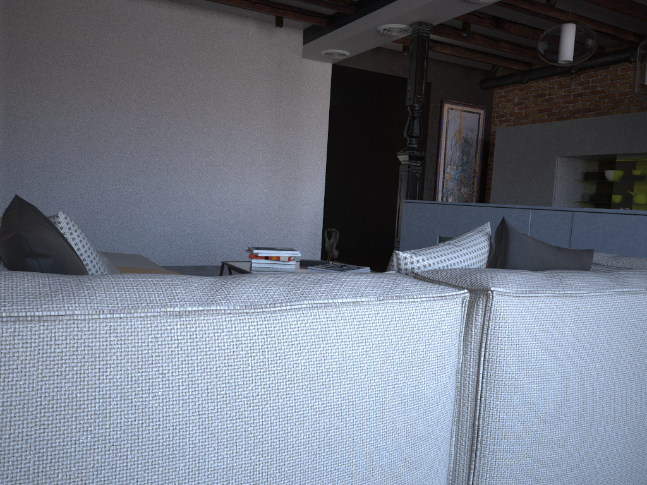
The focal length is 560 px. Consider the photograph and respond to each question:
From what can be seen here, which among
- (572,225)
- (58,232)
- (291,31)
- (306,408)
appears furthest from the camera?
(291,31)

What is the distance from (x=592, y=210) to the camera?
10.4ft

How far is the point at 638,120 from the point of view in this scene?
17.5ft

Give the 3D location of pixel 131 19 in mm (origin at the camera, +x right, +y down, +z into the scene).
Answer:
(-1910, -2253, 5561)

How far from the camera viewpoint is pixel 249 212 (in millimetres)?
6360

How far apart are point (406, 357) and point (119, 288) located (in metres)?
0.51

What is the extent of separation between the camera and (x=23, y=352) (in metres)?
0.72

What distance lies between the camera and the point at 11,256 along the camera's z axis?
1197mm

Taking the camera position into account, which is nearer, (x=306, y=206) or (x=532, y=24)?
(x=532, y=24)

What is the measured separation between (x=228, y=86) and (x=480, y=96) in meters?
3.66

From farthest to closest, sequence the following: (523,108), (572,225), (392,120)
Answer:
1. (392,120)
2. (523,108)
3. (572,225)

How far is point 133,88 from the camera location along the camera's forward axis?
18.5 ft

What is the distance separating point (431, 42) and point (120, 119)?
3.58 metres

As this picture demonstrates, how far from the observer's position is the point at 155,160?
581 centimetres

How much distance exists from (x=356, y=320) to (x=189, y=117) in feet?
17.7

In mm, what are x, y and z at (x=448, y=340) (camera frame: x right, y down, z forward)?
(237, 179, 1065)

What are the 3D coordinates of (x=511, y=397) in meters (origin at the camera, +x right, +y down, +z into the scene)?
(0.38, 0.31, 1.14)

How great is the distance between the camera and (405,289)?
1.06 meters

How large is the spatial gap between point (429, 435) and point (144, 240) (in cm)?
524

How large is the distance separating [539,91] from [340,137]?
133 inches

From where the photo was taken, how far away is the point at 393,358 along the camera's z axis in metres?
1.00

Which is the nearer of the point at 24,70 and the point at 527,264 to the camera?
the point at 527,264

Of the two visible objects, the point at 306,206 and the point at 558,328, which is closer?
the point at 558,328
